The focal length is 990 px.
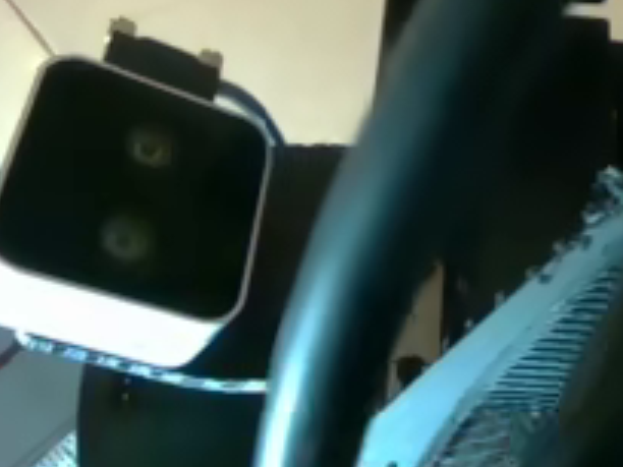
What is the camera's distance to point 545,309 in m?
0.103

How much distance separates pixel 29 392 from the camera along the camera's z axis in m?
3.505

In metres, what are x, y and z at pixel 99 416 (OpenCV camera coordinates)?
(-0.046, 0.041, 0.234)

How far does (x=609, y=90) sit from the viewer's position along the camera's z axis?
198 mm

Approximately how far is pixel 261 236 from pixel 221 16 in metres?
0.902

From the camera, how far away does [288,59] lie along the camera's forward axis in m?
1.033

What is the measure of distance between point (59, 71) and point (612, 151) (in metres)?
0.104

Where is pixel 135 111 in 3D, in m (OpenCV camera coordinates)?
(-0.029, -0.021, 0.171)

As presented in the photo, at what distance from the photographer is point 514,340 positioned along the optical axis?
0.106 metres

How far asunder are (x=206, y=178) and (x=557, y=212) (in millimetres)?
63

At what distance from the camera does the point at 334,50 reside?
1015 millimetres

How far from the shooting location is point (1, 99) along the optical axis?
115.8 cm

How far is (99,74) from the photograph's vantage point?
0.171 m

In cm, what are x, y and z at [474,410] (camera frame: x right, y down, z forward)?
(1.9, 2.0, 11.1)

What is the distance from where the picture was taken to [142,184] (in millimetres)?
168
